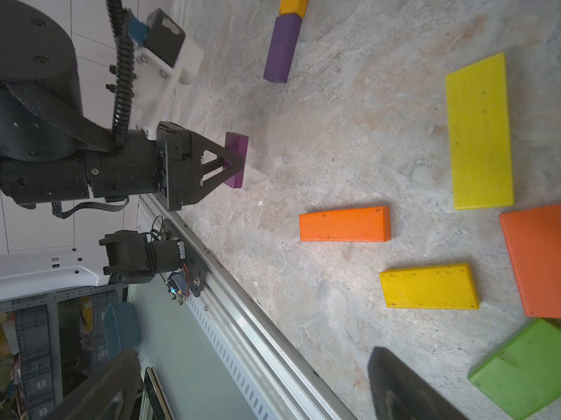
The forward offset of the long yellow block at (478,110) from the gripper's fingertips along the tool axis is 111 millimeters.
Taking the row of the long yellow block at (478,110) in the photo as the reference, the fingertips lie below it.
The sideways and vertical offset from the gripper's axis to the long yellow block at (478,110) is 148 millimeters right and 81 millimeters up.
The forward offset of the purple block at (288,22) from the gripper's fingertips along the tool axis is 271 millimeters.
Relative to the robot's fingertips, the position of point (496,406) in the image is lower.
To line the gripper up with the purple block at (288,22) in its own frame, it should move 37 millimeters right and 158 millimeters up.
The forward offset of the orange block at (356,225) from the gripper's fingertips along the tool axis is 136 millimeters.
